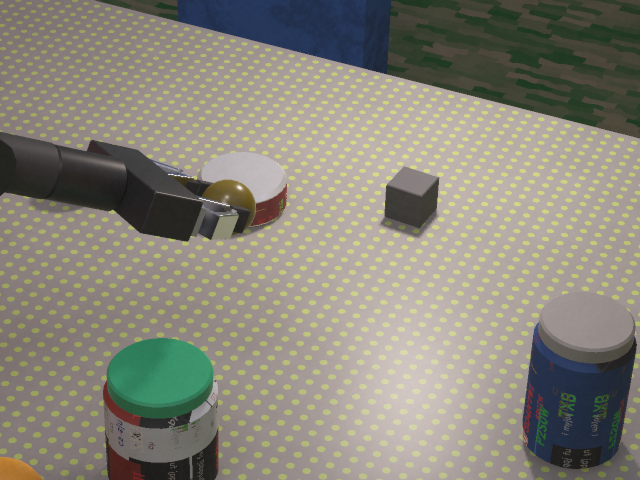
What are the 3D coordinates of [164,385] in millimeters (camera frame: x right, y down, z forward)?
(-116, 109, 1348)

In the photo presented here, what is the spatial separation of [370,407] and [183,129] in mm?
455

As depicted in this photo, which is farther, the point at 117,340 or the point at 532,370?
the point at 117,340

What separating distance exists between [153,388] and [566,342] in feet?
1.031

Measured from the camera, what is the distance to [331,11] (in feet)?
11.075

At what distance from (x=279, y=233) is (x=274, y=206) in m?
0.026

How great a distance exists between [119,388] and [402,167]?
531 mm

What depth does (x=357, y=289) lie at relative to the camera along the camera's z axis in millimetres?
1625

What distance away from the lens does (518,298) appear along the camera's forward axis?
162.1cm

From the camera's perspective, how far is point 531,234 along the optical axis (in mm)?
1701

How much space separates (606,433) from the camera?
142.0cm

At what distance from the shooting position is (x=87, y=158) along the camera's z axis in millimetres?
1368

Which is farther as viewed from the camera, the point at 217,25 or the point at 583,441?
the point at 217,25

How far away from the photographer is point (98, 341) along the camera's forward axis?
155.5cm

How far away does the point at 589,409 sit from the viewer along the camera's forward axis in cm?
139.8

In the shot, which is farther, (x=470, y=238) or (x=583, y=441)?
(x=470, y=238)

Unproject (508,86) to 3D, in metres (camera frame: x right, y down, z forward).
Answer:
(0.378, -0.308, 3.627)
